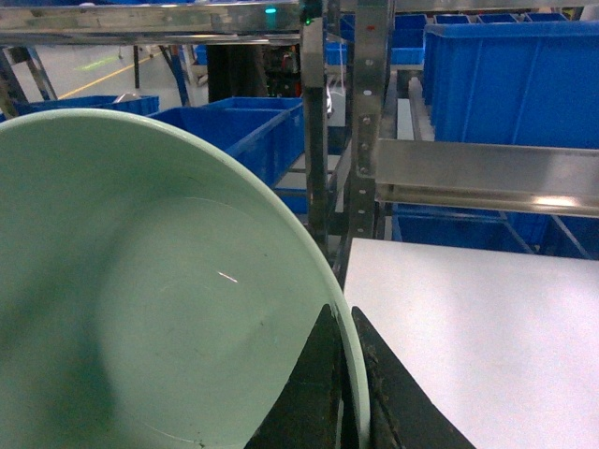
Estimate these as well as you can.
pale tabletop (x, y) = 478,338
distance from camera to the blue crate located at 510,83 = 491 mm
pixel of the green bowl = 160,299
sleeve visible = no
